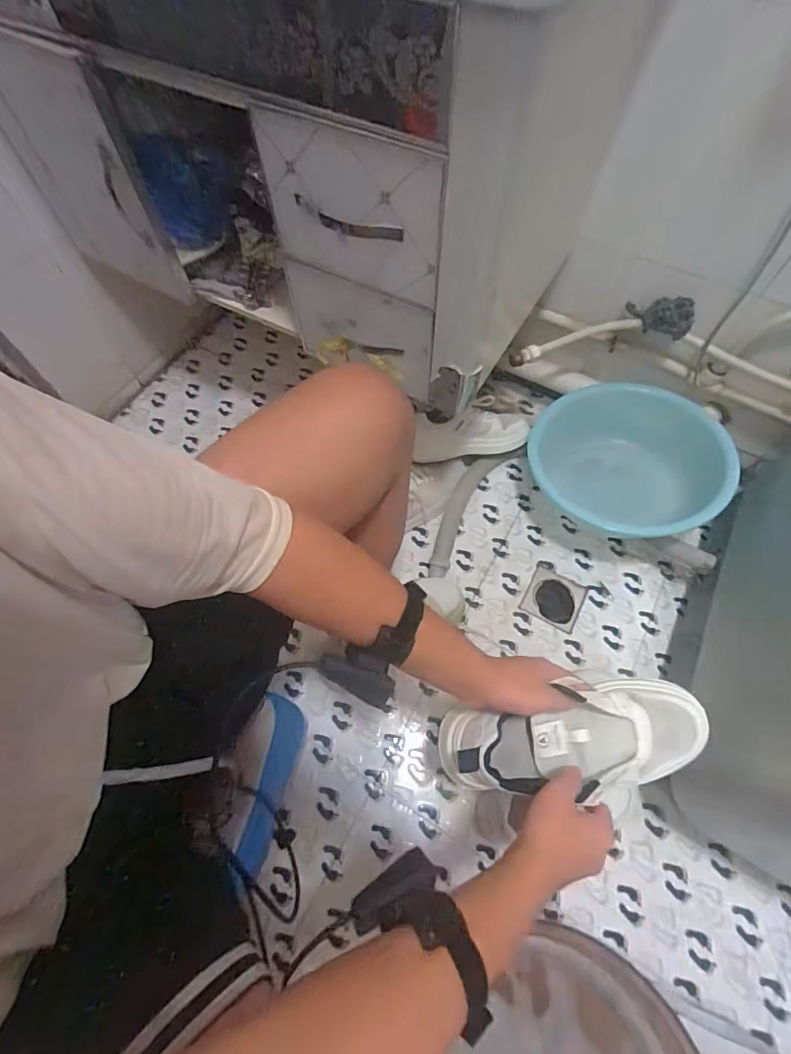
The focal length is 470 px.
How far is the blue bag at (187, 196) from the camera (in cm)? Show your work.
Opposite edges: (158, 133), (200, 257)
Actual size parallel to the image plane: about 18.4 cm
Apparent size = sqrt((200 - 158)^2 + (257 - 133)^2) = 131 px
Distance from the camera = focal length * actual size / apparent size = 470 * 18.4 / 131 = 66.0 cm
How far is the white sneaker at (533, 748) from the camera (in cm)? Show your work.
Opposite edges: (443, 772), (704, 709)
Actual size parallel to the image plane: about 28.6 cm
Apparent size = sqrt((704 - 443)^2 + (772 - 709)^2) = 268 px
Distance from the camera = focal length * actual size / apparent size = 470 * 28.6 / 268 = 50.2 cm
